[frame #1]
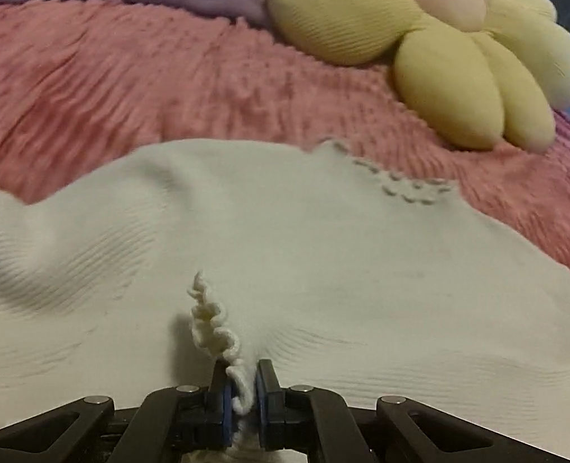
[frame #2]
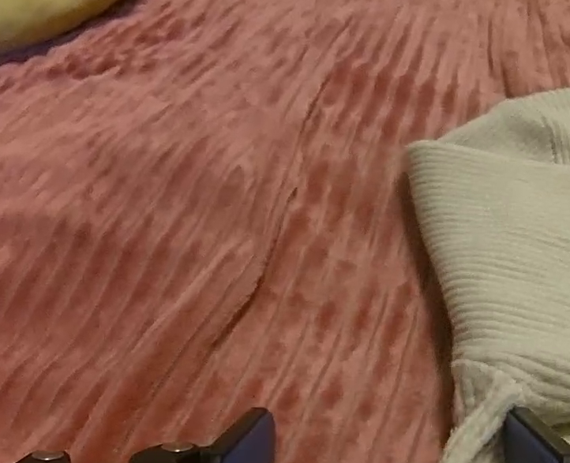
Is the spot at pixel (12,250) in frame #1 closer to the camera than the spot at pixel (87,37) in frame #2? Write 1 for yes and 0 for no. 1
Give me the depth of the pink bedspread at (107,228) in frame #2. 24.4 centimeters
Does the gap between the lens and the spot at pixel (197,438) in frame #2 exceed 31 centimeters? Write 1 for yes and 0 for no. 0
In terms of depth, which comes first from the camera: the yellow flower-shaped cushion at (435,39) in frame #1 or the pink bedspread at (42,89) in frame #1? The pink bedspread
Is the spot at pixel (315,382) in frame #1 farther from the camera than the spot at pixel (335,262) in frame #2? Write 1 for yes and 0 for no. 0
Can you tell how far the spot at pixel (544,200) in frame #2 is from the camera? 20.6 centimeters
